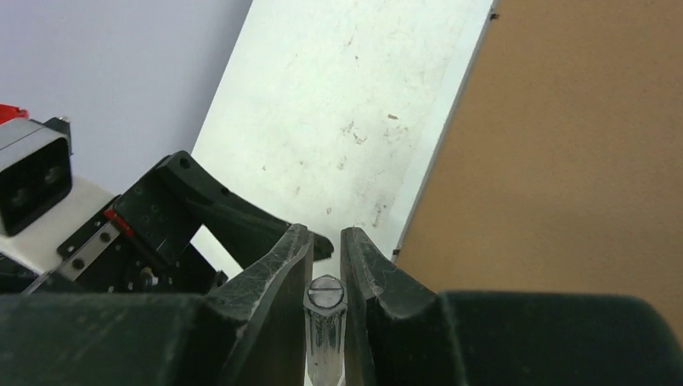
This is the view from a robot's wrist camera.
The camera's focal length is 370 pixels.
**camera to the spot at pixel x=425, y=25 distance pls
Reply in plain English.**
The camera is separated from the spot at pixel x=425, y=25 by 34.1 cm.

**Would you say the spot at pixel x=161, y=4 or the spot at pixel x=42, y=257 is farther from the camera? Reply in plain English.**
Checking the spot at pixel x=161, y=4 against the spot at pixel x=42, y=257, the farther from the camera turns out to be the spot at pixel x=161, y=4.

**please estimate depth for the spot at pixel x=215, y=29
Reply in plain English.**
The camera is separated from the spot at pixel x=215, y=29 by 62.6 cm.

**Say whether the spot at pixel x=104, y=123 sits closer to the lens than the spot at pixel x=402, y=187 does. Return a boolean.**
false

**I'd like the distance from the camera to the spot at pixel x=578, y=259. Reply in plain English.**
The spot at pixel x=578, y=259 appears at a camera distance of 20.3 cm.

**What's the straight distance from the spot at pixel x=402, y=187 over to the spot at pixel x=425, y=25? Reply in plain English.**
The direct distance between the spot at pixel x=402, y=187 and the spot at pixel x=425, y=25 works out to 16.1 cm.

